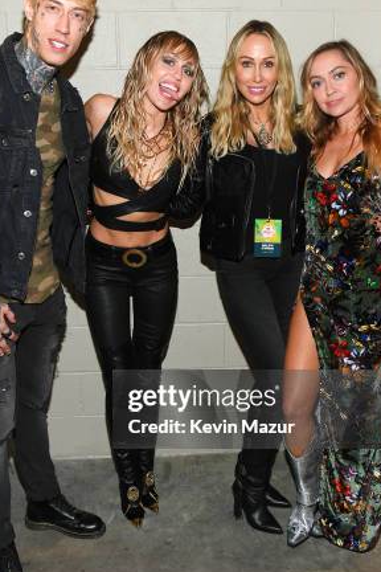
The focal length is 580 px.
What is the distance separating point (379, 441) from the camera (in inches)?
93.6

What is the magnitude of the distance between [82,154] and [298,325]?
109 cm

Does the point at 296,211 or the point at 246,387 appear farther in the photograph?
the point at 246,387

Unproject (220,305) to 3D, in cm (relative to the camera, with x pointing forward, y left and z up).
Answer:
(305, -15, -10)

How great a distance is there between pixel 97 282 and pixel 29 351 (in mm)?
405

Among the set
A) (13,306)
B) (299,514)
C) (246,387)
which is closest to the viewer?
(13,306)

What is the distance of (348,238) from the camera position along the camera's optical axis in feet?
7.15

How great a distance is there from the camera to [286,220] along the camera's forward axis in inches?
94.5

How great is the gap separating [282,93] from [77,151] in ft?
2.83

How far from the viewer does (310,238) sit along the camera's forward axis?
2294 millimetres

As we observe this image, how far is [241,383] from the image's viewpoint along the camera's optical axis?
3139 mm

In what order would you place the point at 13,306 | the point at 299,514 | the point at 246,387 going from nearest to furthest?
the point at 13,306 → the point at 299,514 → the point at 246,387

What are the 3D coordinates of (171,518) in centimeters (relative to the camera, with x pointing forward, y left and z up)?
(268, 9, -106)

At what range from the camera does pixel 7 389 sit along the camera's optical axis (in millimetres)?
2052

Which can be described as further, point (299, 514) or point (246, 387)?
point (246, 387)

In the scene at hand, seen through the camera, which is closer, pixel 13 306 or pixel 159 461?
pixel 13 306

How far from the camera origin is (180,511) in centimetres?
272

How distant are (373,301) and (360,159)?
0.53 m

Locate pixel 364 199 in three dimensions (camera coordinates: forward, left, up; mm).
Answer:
(2113, -625, 312)

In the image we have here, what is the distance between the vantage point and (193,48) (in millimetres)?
2338

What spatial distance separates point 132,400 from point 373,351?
3.61ft

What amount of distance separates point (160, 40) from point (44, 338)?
127cm

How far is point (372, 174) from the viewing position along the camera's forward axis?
2089 millimetres
